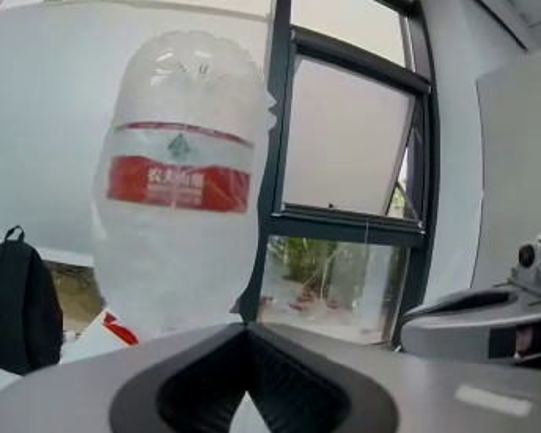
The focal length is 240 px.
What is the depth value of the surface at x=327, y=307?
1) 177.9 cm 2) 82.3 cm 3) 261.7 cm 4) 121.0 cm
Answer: 4)
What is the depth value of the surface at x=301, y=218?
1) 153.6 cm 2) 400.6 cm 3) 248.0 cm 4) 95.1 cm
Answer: 4)
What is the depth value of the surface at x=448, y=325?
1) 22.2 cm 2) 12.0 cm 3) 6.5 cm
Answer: 2)
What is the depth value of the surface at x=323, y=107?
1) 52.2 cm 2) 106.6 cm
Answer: 2)
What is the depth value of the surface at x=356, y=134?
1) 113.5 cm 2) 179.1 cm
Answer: 1)
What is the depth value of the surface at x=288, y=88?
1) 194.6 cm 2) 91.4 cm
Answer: 2)
